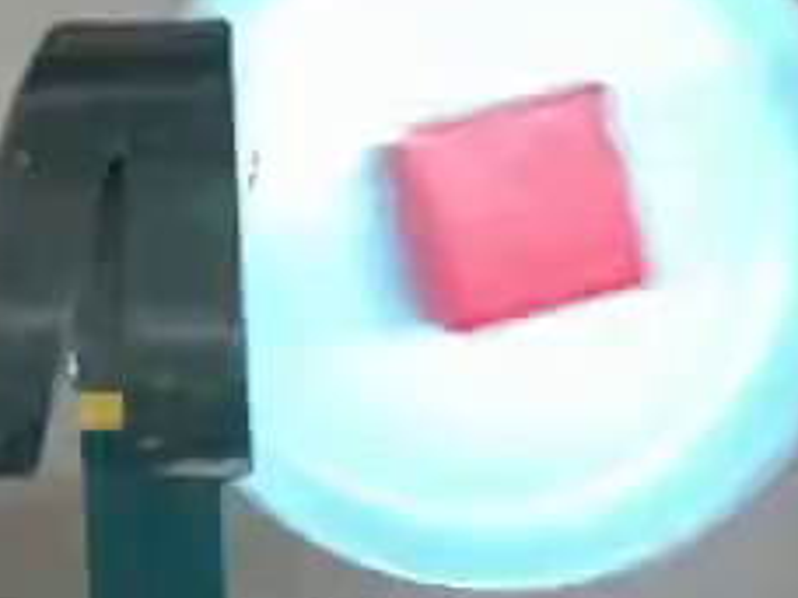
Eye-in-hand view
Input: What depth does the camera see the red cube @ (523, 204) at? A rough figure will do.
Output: 31 cm.
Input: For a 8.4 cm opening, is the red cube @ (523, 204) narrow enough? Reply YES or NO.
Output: YES.
